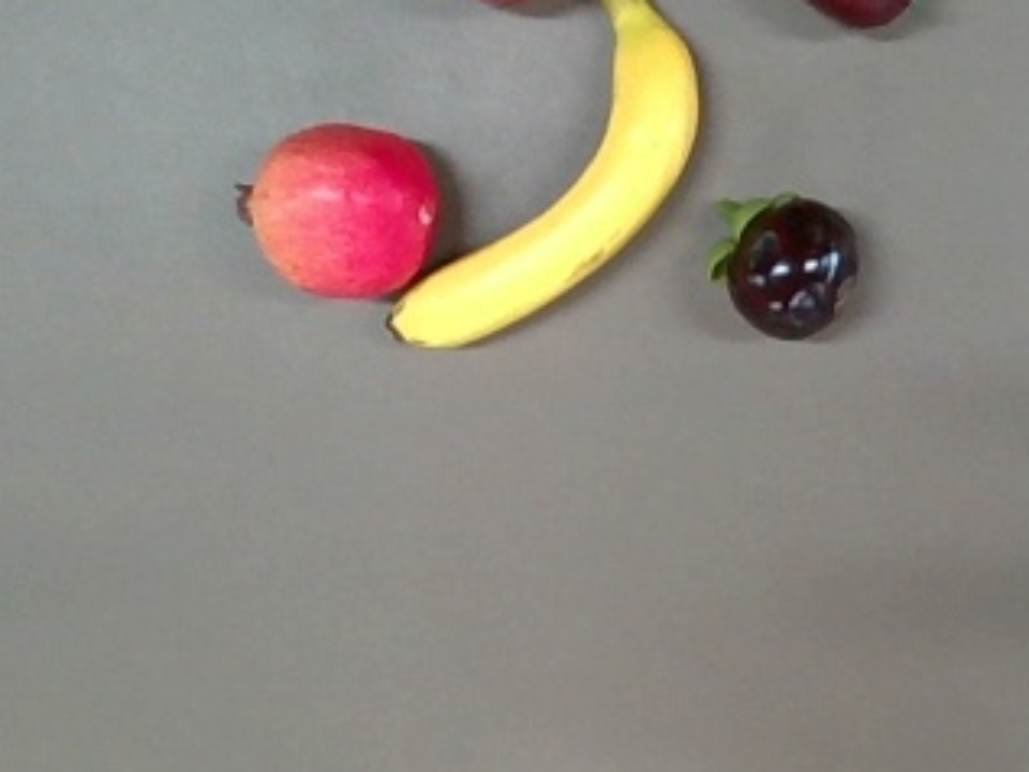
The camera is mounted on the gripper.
[request] Is the plain pinkish-red round fruit at <345, 199> most distant from the right or left edge of the photo?
[reply] Right
[request] If I want a cropped picture showing the small dark fruit at <787, 264> without the plain pinkish-red round fruit at <345, 199>, should I cut from the left or right side?
[reply] Left
[request] If the banana were knocked directly away from the small dark fruit at <787, 264>, would it slide toward the right or left edge of the picture?
[reply] Left
